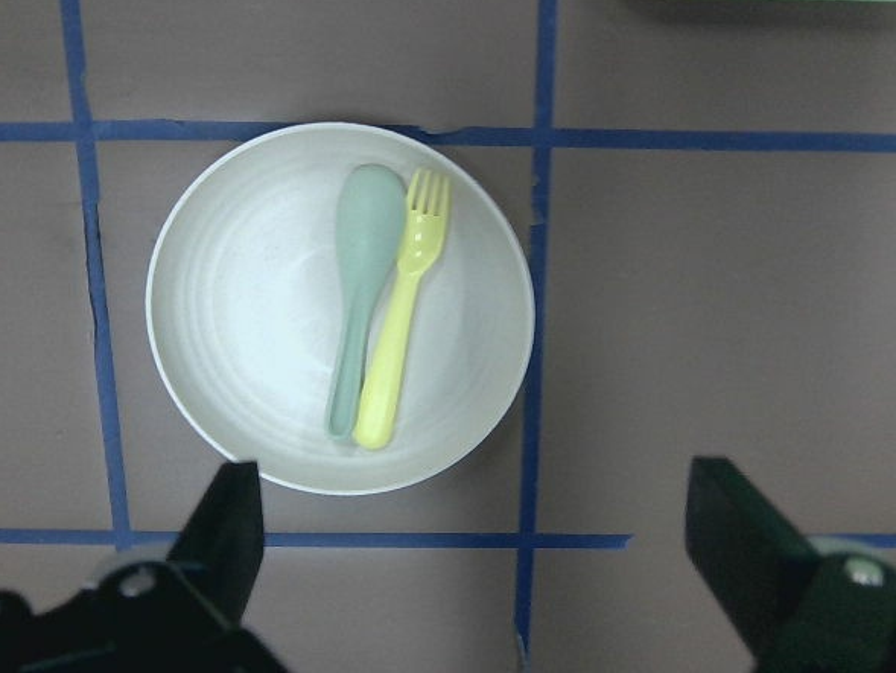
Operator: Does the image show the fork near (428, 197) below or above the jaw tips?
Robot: Above.
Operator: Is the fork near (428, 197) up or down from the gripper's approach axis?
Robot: Up.
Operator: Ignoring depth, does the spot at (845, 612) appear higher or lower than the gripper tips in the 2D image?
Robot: Lower.
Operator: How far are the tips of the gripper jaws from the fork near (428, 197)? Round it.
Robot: 23 cm.
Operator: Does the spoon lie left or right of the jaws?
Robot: Left.
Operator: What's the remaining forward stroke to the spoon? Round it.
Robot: 23 cm.
